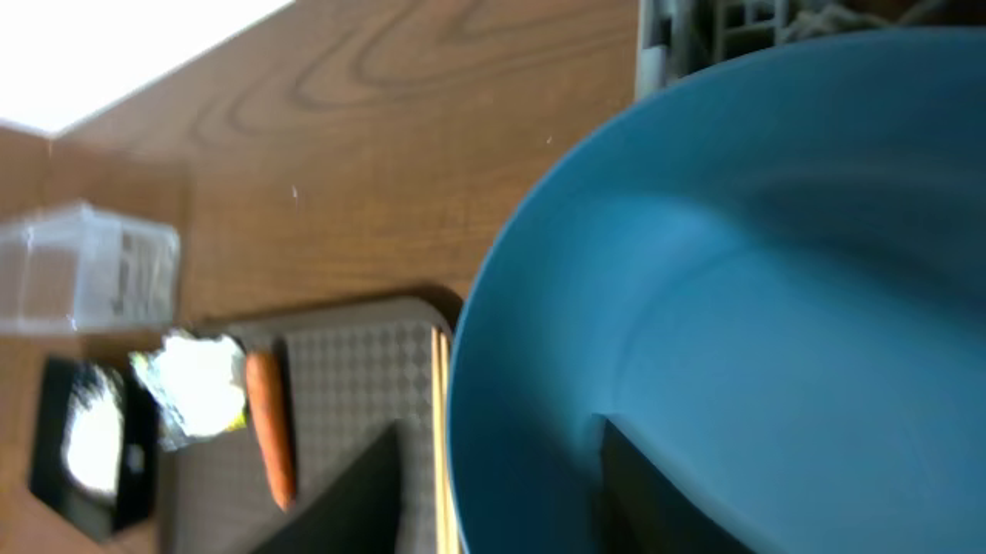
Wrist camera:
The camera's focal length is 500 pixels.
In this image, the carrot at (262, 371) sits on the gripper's left.
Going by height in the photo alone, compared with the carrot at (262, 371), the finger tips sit lower.
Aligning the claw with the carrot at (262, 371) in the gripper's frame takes 7.7 in left and 7.2 in down.
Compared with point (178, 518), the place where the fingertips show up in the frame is higher.
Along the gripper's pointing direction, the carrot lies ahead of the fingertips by 11.1 in.
